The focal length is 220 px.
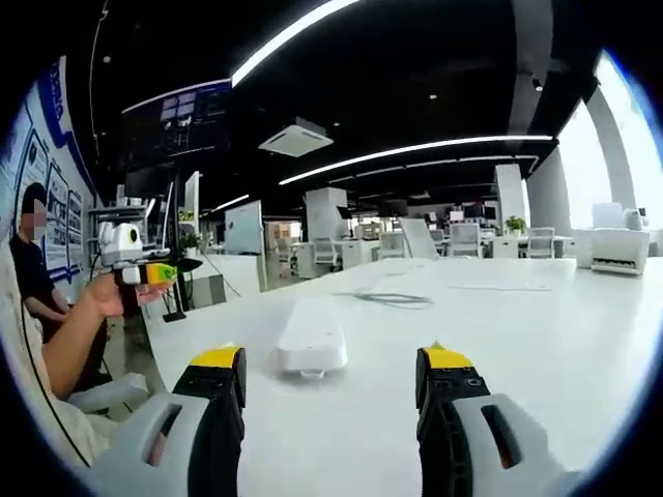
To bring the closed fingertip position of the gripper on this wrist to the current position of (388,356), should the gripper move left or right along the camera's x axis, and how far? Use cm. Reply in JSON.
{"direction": "right", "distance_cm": 5.8}

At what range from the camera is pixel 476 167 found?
14.936 ft

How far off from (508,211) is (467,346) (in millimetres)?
5772

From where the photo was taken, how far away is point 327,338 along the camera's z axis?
221 mm

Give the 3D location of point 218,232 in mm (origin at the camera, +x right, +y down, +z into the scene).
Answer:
(-3194, -569, 5591)

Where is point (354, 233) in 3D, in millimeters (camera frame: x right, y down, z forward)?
(635, -507, 5790)

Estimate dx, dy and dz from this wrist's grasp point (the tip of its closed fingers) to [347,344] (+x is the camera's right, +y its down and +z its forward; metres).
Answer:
(0.011, 0.069, 0.150)

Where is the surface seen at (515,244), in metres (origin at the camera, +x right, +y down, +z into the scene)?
(2.506, -0.104, 2.183)

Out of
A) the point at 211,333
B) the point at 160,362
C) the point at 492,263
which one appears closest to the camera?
the point at 160,362

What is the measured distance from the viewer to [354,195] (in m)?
5.962

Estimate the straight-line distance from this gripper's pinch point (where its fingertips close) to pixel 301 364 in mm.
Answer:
94

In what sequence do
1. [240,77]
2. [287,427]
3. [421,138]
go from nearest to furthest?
[287,427] → [240,77] → [421,138]

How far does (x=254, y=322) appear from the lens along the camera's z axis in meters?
0.369

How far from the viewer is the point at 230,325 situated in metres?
0.349

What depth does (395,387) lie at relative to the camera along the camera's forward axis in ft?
0.569

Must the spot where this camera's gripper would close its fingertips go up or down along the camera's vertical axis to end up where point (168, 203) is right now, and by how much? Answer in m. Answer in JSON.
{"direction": "up", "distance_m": 0.229}

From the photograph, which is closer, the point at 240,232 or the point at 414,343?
the point at 414,343

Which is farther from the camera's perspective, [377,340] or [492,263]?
[492,263]

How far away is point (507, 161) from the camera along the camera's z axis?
12.691 feet

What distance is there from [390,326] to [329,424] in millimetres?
213

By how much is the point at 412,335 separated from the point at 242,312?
33.8 cm

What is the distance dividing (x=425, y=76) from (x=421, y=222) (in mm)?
2019

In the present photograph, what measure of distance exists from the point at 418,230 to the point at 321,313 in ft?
4.710

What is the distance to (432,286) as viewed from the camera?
1.782 feet

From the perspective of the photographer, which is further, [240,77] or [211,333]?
[240,77]

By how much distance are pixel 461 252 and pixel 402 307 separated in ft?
9.375

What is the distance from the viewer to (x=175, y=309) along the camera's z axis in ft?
3.999
